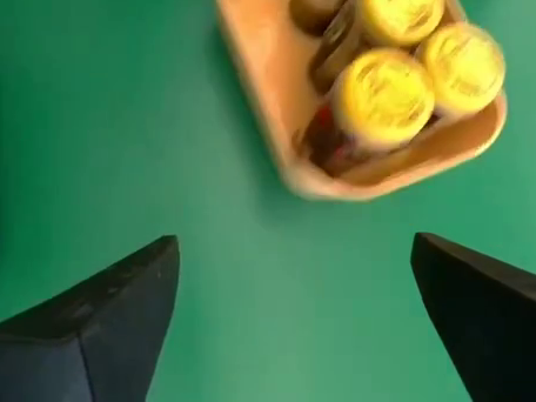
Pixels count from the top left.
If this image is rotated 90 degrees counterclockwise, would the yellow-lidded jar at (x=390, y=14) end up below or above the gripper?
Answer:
above
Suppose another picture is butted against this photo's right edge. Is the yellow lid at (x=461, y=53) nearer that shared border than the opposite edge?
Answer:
yes
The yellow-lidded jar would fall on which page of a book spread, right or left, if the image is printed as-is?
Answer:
right
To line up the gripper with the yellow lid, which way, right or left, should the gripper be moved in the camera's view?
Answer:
right
